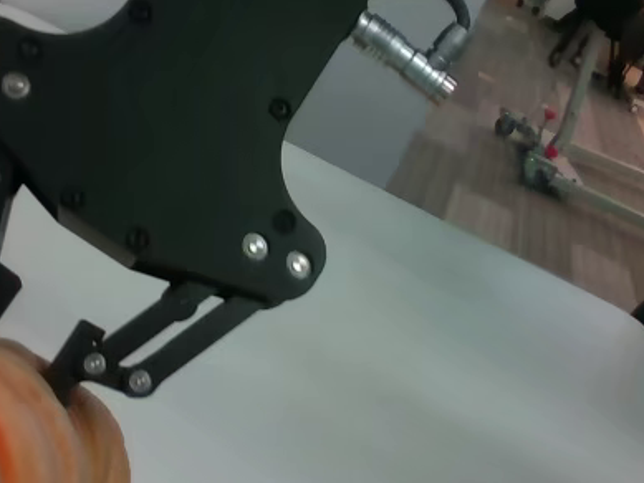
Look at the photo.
estimated depth of the surface at [514, 326]: 65.5cm
the surface at [221, 468] depth: 39.4cm
the surface at [277, 333] distance to camera: 51.1cm
the surface at [456, 320] minus the surface at [401, 482] depth: 18.2cm
the surface at [514, 326] to the surface at [118, 291] straight line: 28.3cm
depth reading for the surface at [118, 291]: 47.9cm
lens-to-surface at [595, 138] distance: 437.5cm
